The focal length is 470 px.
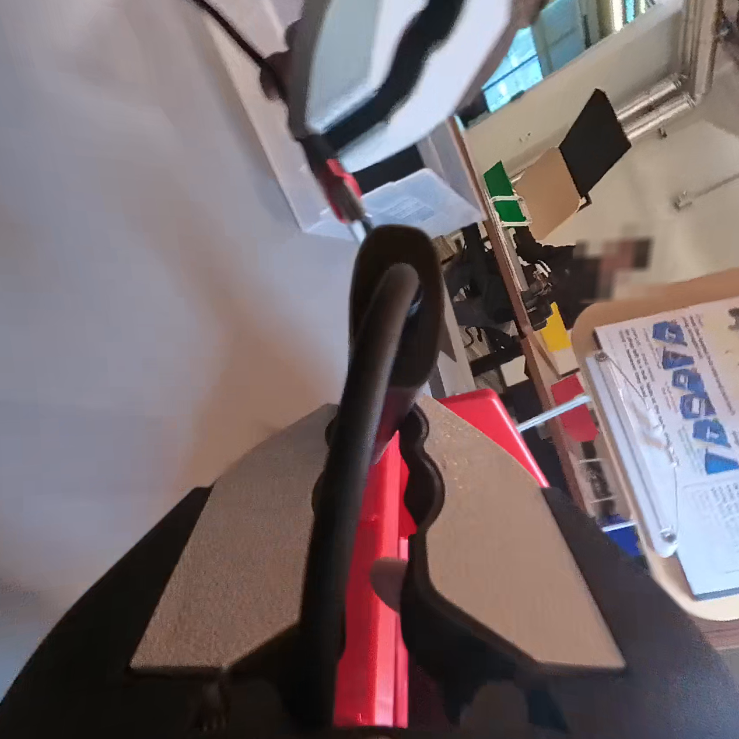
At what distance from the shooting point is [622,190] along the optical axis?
16.008ft

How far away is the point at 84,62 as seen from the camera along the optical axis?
240 millimetres

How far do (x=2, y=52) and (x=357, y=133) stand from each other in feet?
0.531

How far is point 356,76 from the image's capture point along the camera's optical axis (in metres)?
0.122

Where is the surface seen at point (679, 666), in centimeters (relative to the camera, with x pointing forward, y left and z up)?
(5.6, -4.2, -4.0)

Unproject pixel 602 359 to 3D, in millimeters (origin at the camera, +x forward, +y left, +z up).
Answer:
(493, -245, 4)

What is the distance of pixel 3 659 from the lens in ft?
0.361

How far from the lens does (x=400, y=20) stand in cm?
12.5

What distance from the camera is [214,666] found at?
0.058 m

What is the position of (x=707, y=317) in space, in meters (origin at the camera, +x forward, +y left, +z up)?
(0.510, -0.363, 0.050)

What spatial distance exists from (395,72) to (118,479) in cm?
15.1

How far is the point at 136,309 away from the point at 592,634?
7.79 inches

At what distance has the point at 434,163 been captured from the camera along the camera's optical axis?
0.584m

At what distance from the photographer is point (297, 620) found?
6.4 centimetres

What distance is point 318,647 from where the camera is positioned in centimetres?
6.4

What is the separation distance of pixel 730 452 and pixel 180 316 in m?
0.502

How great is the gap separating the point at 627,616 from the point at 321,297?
0.313m
